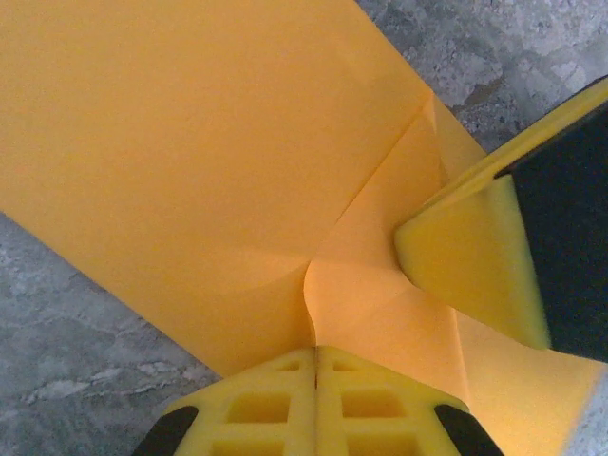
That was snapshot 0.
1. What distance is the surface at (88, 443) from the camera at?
78 millimeters
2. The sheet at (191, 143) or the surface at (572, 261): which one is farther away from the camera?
The sheet at (191, 143)
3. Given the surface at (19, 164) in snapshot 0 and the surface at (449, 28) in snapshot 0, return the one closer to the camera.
The surface at (19, 164) in snapshot 0
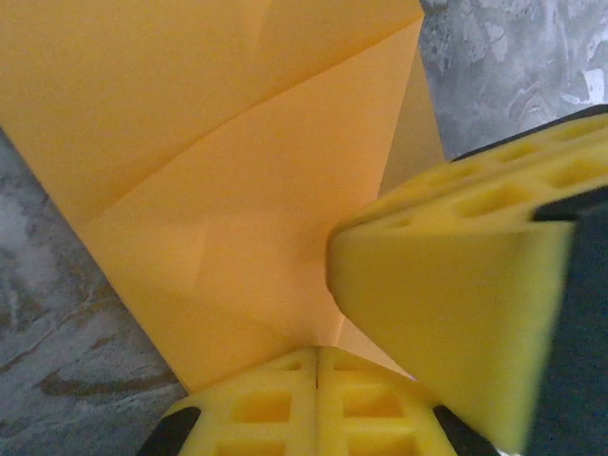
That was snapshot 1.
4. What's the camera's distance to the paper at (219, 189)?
72 millimeters
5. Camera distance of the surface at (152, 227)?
66 millimeters
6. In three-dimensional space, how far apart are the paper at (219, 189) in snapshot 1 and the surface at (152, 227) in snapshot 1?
14 millimeters
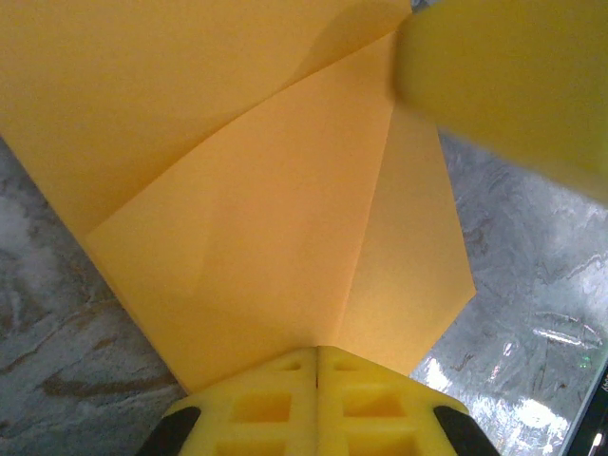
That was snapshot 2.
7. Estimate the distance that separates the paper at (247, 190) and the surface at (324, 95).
30 millimeters
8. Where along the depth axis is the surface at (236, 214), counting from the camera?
75 millimeters
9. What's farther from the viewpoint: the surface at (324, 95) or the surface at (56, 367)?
The surface at (324, 95)
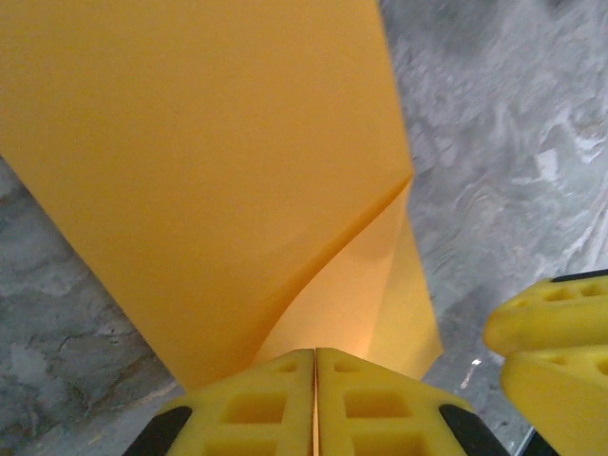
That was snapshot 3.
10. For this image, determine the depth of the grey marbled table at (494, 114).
174 millimeters
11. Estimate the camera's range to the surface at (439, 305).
172 millimeters
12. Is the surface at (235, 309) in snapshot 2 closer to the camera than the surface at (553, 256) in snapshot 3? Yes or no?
Yes
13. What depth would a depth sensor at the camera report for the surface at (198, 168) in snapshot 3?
90 millimeters
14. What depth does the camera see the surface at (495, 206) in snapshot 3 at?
190 millimeters
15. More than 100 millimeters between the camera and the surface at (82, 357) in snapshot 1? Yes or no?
No
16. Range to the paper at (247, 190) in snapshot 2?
76 millimeters
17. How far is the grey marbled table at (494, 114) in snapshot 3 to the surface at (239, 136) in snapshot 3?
135 millimeters
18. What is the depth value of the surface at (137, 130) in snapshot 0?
84 millimeters
